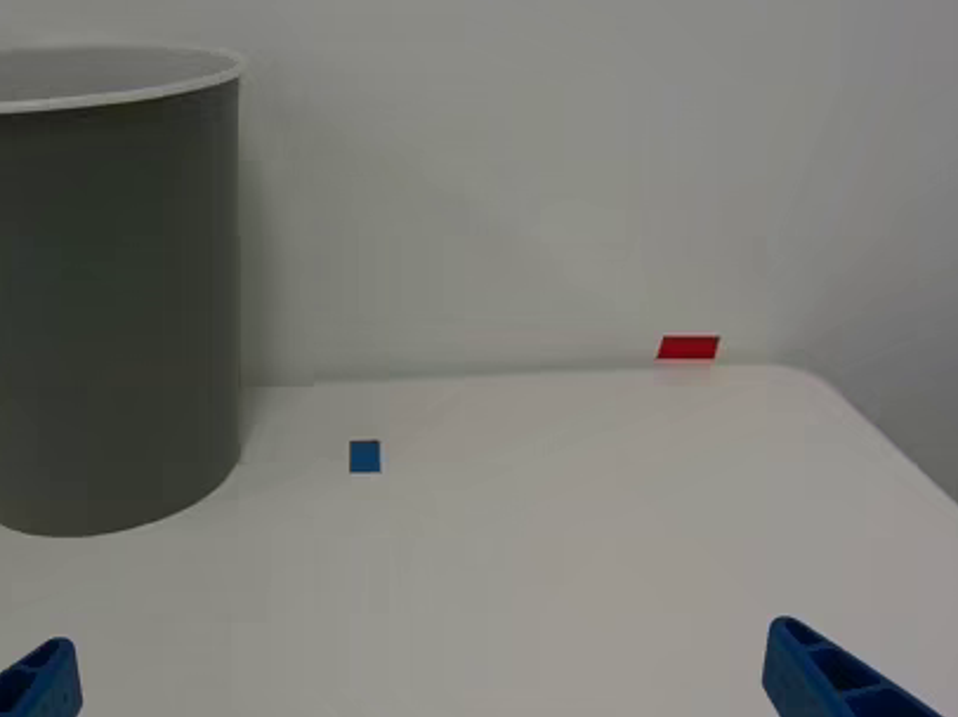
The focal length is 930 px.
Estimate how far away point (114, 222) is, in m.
0.413
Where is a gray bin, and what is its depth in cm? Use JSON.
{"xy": [74, 293], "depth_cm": 42.0}
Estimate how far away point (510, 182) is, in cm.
60.9
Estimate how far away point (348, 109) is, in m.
0.577
